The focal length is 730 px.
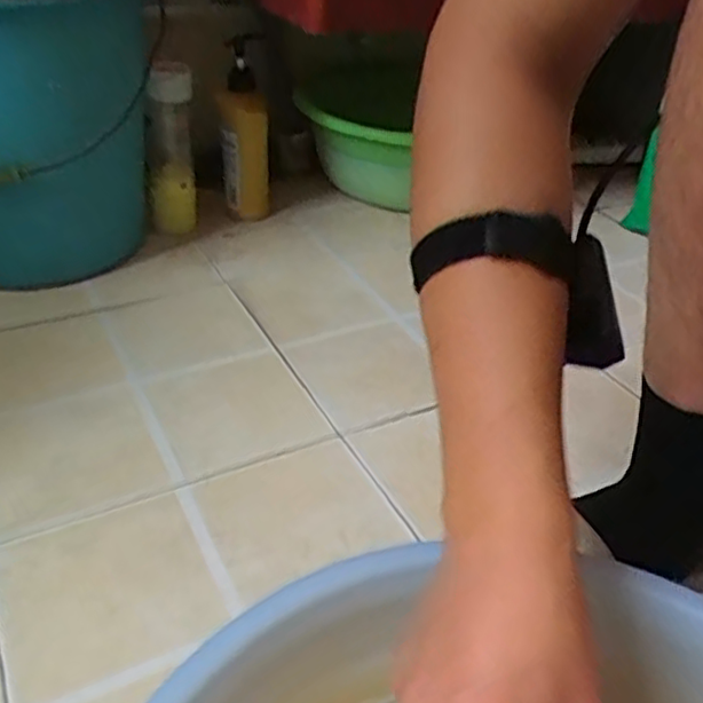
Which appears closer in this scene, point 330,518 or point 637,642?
point 637,642

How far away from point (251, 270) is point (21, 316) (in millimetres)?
263

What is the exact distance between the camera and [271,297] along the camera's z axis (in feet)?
2.808

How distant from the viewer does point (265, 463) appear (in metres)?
0.626

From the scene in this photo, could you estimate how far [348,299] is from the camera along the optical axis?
2.798 feet

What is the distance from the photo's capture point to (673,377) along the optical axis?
42.1cm

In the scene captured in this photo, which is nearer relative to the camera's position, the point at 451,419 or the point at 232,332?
the point at 451,419

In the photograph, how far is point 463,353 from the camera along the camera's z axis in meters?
0.326

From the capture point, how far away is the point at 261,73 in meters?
0.931

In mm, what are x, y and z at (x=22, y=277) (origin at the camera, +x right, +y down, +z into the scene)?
(-452, -101, 1002)

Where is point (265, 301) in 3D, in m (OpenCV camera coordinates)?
(-0.101, -0.058, 0.850)

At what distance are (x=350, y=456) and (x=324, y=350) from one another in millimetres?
162

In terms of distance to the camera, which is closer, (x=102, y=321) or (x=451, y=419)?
(x=451, y=419)

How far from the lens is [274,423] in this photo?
2.184ft

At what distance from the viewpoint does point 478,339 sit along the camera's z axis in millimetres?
322

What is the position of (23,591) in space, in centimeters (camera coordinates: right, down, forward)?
(-23.1, 16.9, 51.5)

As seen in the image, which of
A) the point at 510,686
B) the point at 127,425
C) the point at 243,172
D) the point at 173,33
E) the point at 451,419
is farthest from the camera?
the point at 243,172

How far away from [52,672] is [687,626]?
1.242 feet

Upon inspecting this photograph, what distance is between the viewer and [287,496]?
595 millimetres

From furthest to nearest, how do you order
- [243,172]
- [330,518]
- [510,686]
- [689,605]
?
[243,172], [330,518], [689,605], [510,686]

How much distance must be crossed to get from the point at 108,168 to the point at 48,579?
50.5 cm

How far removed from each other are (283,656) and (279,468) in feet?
0.897

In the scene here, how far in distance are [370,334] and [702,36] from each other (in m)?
0.514
